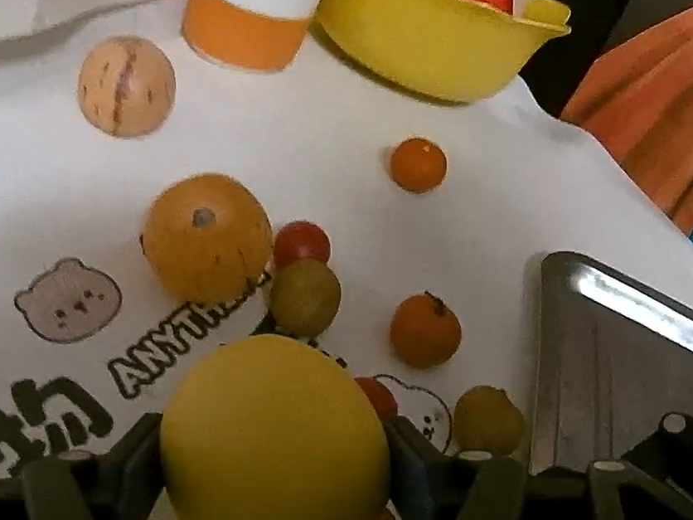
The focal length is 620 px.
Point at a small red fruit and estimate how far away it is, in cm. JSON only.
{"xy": [299, 240], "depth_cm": 24.6}
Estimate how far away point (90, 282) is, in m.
0.22
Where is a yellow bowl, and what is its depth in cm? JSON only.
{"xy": [391, 12], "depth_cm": 37.2}
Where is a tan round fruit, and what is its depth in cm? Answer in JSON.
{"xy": [128, 84], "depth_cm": 26.4}
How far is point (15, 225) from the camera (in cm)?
22.4
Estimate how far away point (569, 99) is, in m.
0.71
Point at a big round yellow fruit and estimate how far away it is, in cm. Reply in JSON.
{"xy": [271, 443], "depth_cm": 11.3}
